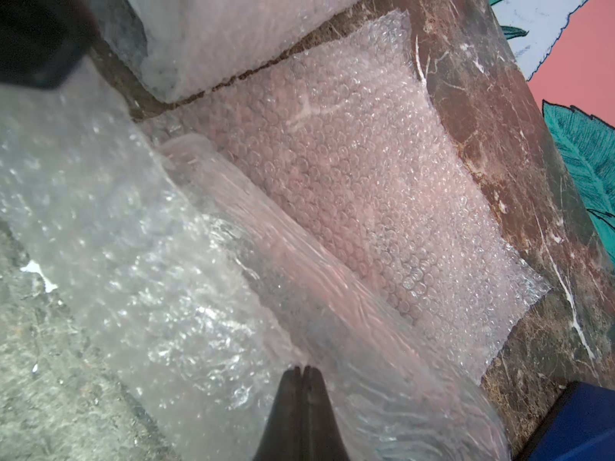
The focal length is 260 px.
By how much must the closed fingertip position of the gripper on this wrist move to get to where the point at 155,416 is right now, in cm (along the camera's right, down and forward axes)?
(-7.6, 3.8, 3.6)

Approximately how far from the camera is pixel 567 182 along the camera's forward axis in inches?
15.48

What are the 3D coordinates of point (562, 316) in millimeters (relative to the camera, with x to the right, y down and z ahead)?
(312, 99, 327)

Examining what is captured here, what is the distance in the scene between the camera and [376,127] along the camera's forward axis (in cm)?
23.1

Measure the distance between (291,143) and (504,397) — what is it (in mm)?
300

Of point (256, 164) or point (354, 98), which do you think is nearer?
point (256, 164)

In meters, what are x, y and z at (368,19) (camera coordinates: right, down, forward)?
(0.057, -0.187, 0.252)

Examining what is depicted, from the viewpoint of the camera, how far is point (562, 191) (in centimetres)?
38.3

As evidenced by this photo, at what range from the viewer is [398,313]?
0.210m

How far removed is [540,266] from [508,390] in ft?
0.493

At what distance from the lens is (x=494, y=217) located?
0.294 m

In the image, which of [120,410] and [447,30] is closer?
[120,410]

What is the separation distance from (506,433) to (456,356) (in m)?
0.095

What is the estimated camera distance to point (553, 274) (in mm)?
334

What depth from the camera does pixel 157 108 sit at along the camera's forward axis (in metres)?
0.152

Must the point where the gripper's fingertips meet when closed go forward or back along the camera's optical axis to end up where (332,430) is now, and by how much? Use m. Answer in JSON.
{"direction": "back", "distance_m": 0.029}

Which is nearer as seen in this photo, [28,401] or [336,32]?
[28,401]

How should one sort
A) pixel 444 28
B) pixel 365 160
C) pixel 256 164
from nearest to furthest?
pixel 256 164, pixel 365 160, pixel 444 28

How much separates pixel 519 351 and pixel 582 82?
0.338m

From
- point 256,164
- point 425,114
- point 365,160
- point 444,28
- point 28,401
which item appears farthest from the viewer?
point 444,28

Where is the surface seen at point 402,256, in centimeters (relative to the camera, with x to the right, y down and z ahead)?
(8.0, 2.1, 22.3)

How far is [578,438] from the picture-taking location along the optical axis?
0.807 ft

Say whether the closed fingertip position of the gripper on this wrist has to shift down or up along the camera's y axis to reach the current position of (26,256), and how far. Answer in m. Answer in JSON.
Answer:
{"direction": "up", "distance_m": 0.041}

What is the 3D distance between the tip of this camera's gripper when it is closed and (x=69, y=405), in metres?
0.115

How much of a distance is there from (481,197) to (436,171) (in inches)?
2.81

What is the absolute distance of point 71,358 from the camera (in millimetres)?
119

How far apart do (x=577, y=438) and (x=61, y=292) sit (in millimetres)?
421
